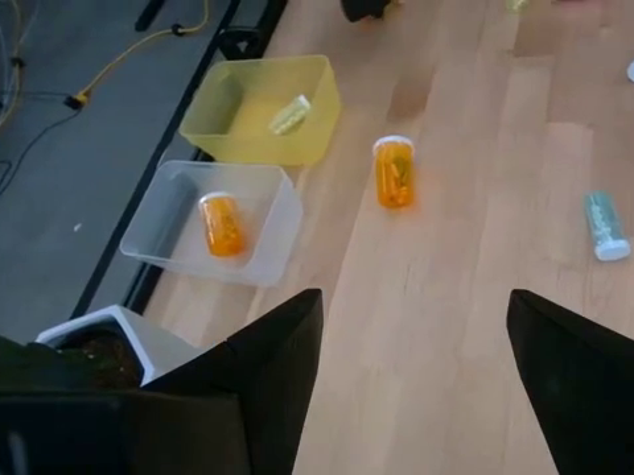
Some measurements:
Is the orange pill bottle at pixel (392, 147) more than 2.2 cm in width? Yes.
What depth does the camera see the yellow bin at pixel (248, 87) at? 61.0 cm.
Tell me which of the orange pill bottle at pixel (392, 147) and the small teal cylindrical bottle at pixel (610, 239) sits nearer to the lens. The small teal cylindrical bottle.
